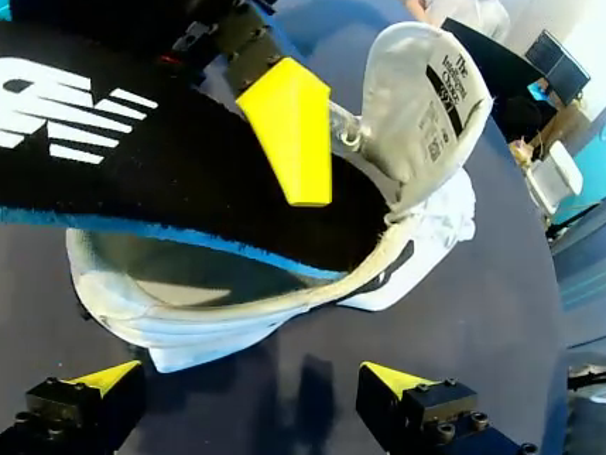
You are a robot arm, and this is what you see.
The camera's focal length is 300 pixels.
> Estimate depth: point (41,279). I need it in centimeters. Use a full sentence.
The depth of point (41,279) is 15.6 cm.
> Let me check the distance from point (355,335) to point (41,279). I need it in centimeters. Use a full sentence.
Point (355,335) and point (41,279) are 23.8 cm apart.
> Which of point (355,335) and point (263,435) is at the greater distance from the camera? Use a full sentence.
Looking at point (355,335) and point (263,435), the one further back is point (355,335).
